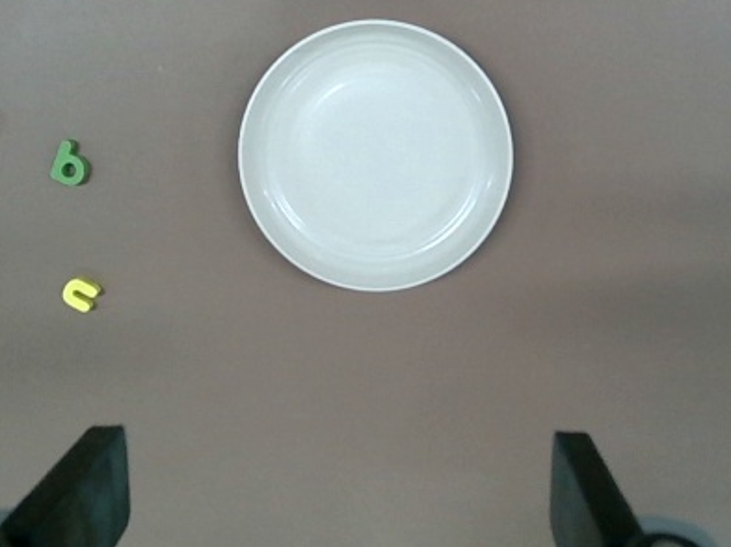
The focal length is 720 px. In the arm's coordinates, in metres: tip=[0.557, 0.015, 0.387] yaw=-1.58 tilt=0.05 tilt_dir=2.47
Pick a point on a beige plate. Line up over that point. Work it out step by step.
Beige plate: pixel (376, 157)
Going straight down, the gripper lands at: (389, 185)
Error right in the image: about -0.009 m
Error up in the image: about 0.021 m
Image right, in the arm's axes = (cos(yaw), sin(yaw)) = (cos(-1.58), sin(-1.58)) = (-0.009, -1.000)
Image up, in the arm's axes = (-sin(yaw), cos(yaw)) = (1.000, -0.009)
Move = error right * image right + error up * image up = -0.009 * (-0.009, -1.000) + 0.021 * (1.000, -0.009) = (0.021, 0.009) m
Target = tip + move = (0.557, 0.015) + (0.021, 0.009) = (0.578, 0.024) m
Distance to move = sqrt(0.021^2 + 0.009^2) = 0.023 m
Already lined up (within 0.02 m)? 0.023 >= 0.02, so no
